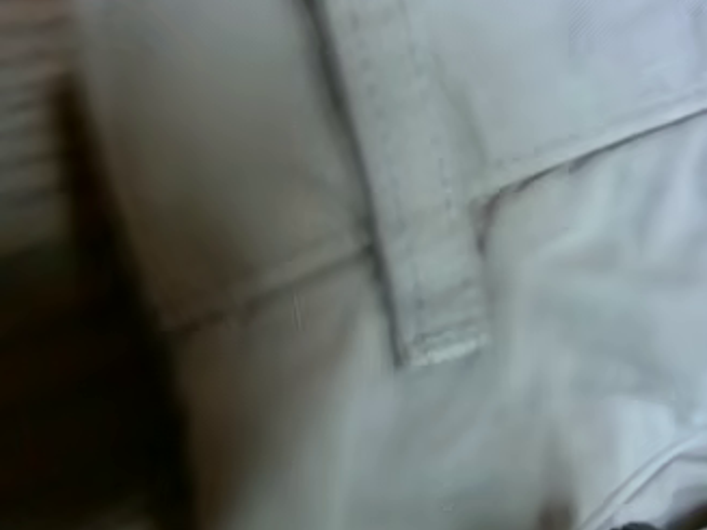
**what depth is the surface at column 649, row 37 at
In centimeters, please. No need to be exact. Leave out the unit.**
13

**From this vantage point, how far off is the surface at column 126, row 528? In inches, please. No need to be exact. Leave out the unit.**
4

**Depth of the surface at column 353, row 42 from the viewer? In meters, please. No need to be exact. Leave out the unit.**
0.10

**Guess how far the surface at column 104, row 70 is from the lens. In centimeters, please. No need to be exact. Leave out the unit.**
9

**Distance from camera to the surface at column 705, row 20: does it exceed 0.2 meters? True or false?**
false

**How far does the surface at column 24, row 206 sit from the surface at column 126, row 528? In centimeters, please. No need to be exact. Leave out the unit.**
5

